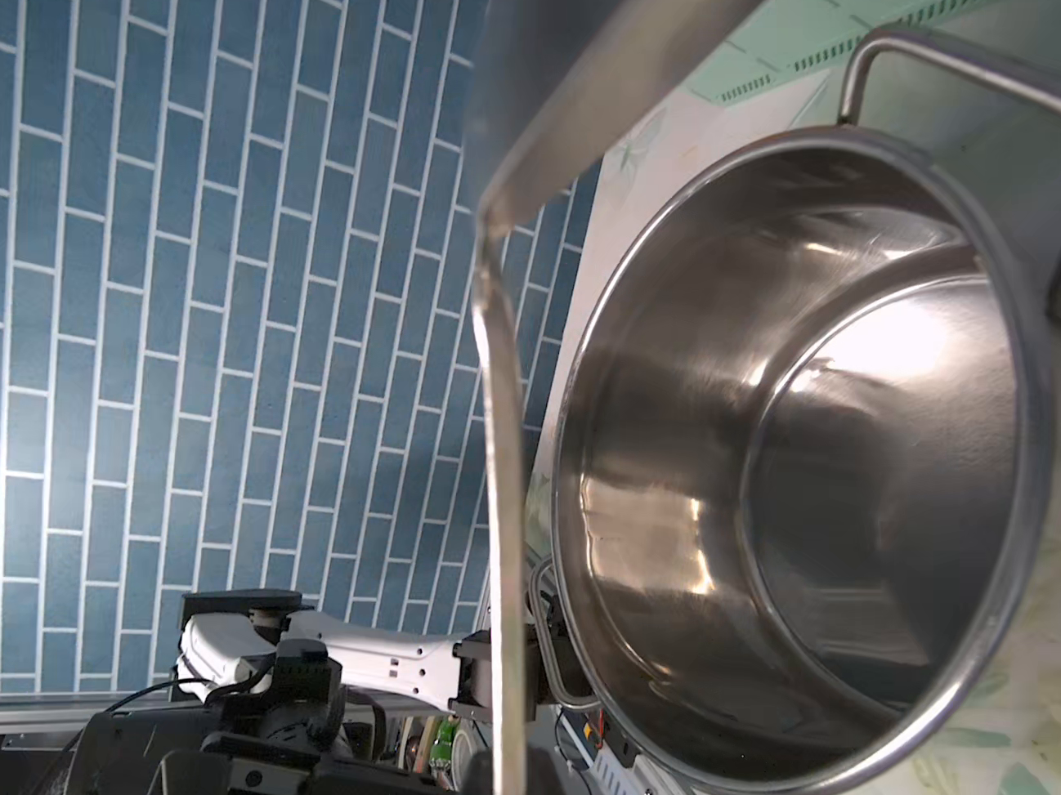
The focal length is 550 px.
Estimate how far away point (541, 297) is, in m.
0.777
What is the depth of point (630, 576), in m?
0.372
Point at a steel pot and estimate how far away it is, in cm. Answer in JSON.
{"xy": [829, 359], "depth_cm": 36.3}
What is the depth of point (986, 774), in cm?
27.5
